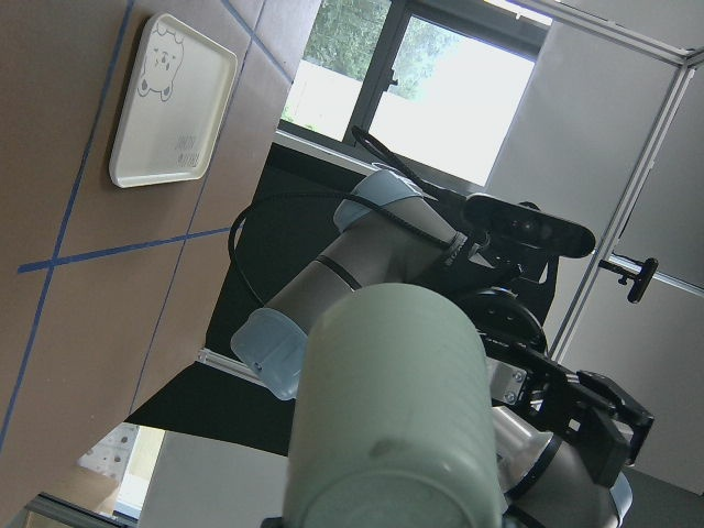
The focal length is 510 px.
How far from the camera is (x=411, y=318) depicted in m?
0.230

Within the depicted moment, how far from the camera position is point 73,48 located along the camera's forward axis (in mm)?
494

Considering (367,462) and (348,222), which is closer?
(367,462)

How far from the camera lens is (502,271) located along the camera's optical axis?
35.5 centimetres

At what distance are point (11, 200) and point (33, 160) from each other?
45 millimetres

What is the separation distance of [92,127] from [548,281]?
505 mm

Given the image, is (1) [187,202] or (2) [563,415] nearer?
(2) [563,415]

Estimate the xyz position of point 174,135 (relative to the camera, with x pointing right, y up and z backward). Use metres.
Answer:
(-0.269, 0.198, -0.773)

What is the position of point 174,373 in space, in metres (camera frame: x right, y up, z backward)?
(-0.441, -0.263, -1.265)

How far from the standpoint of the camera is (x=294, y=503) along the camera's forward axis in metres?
0.172

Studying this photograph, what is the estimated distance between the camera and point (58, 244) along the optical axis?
23.32 inches

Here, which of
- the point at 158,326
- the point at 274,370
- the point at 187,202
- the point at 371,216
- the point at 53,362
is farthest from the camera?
the point at 158,326

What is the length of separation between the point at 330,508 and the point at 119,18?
563 millimetres

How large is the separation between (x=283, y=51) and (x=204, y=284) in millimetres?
571

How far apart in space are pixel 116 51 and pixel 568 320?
125.0 centimetres

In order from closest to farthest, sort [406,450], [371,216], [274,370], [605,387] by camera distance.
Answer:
[406,450] < [605,387] < [274,370] < [371,216]

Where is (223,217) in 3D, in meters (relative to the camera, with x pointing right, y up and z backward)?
(-0.299, 0.116, -1.191)

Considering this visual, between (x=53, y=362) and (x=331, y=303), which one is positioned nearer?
(x=331, y=303)

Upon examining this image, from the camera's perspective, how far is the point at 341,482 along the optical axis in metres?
0.176

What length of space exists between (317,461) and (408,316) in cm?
8.0

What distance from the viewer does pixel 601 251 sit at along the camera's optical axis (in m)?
1.403

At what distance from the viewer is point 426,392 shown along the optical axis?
0.614ft

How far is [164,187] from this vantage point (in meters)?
0.811
